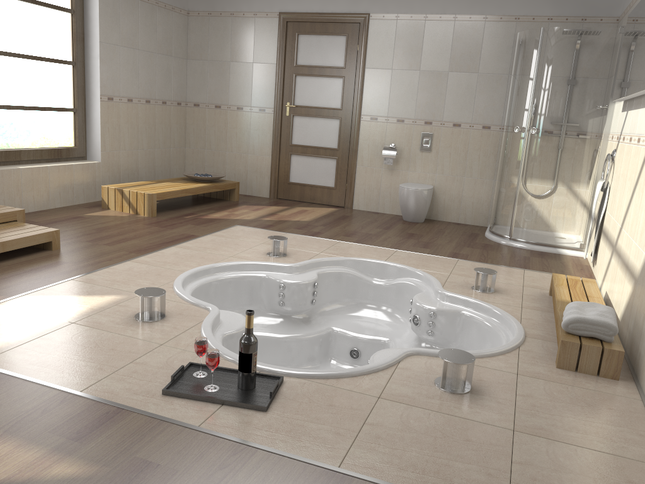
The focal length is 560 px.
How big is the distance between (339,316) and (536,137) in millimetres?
2402

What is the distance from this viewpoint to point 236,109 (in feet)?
22.2

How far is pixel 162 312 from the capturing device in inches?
110

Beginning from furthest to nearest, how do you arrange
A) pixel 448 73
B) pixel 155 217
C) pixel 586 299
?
pixel 448 73, pixel 155 217, pixel 586 299

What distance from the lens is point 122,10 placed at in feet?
18.7

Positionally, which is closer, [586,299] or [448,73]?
[586,299]

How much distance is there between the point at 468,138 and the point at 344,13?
1.92m

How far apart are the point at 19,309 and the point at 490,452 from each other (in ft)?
7.49

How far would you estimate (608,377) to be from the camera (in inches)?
97.8

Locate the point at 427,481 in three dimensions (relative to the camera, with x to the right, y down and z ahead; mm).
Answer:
(316, 721, 1681)

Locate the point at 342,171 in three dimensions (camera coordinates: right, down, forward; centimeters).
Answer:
(23, -81, 646)

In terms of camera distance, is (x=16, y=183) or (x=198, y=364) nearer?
(x=198, y=364)

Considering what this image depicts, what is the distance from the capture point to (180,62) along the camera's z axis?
266 inches

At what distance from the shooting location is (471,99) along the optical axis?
19.1ft

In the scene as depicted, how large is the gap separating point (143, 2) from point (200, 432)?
214 inches

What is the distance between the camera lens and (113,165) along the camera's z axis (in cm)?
592

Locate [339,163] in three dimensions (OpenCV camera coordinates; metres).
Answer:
(0.19, -0.91, 6.45)

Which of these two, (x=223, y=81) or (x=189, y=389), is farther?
(x=223, y=81)

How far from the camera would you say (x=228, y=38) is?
6.63 meters

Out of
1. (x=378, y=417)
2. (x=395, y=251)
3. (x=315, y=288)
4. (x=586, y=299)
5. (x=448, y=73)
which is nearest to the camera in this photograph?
(x=378, y=417)

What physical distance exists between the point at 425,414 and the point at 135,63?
5273 millimetres

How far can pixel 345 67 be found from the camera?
20.4 feet

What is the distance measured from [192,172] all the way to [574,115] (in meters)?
4.01
